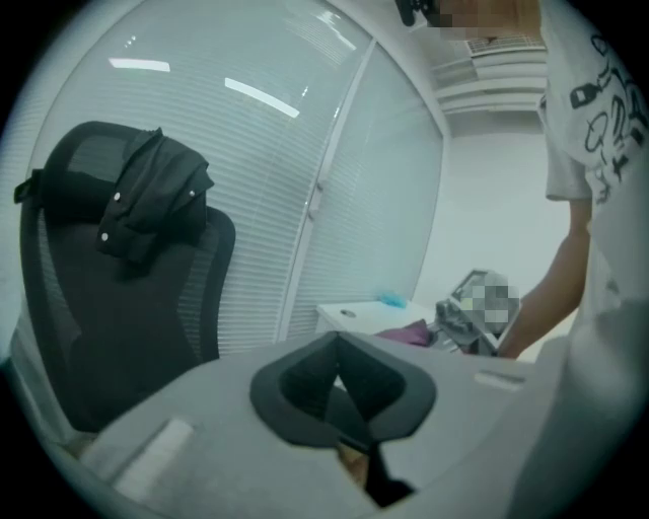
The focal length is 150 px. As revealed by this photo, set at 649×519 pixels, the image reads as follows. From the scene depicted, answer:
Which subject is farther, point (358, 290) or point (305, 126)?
point (358, 290)

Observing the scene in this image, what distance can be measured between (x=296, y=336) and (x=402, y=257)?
2.609 feet

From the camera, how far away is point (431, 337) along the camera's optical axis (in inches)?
7.21

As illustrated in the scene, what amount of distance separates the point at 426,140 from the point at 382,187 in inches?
31.41

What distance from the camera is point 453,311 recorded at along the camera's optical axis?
172 mm

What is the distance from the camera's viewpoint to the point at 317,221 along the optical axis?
0.561m

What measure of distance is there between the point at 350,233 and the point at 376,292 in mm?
415

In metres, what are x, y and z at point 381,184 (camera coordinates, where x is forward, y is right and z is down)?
(0.716, 0.262, -0.374)

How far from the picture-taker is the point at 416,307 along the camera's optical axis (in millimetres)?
921

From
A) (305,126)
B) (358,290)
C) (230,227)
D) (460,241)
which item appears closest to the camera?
(230,227)

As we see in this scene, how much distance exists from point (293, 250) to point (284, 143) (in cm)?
36.9

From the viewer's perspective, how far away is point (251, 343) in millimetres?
499

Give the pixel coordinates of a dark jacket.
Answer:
[152, 193]

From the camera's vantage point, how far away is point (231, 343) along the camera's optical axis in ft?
1.478

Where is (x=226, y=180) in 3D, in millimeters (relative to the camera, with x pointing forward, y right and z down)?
(362, -298, -222)

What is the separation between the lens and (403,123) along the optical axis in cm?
73.1

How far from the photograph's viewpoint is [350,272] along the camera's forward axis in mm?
706

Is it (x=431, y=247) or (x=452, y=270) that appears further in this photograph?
(x=431, y=247)
